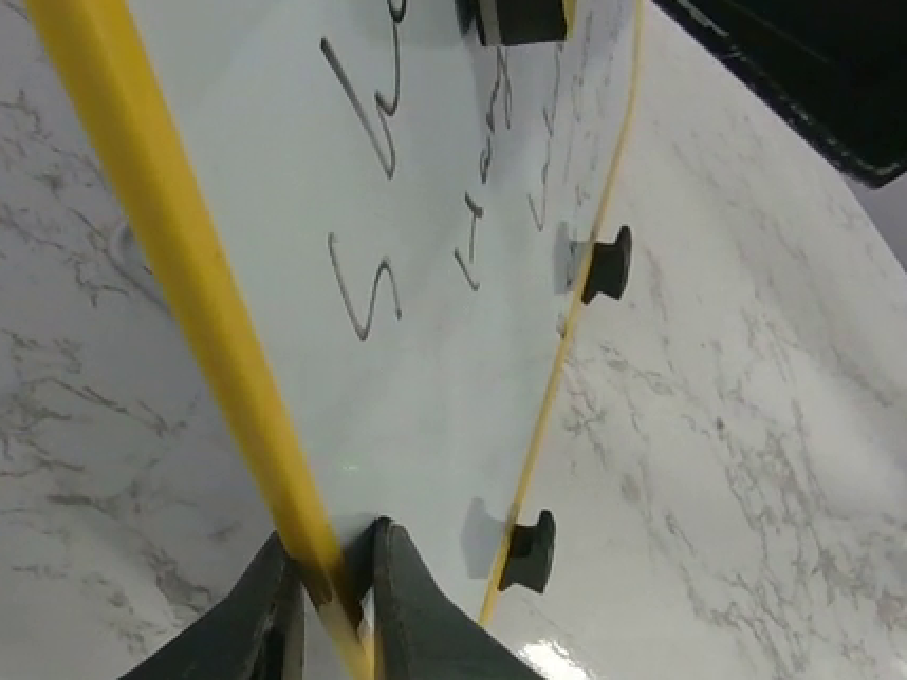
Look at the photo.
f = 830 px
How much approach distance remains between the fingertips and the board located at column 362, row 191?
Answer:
2.9cm or so.
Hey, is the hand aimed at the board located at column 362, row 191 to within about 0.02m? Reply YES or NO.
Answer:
NO
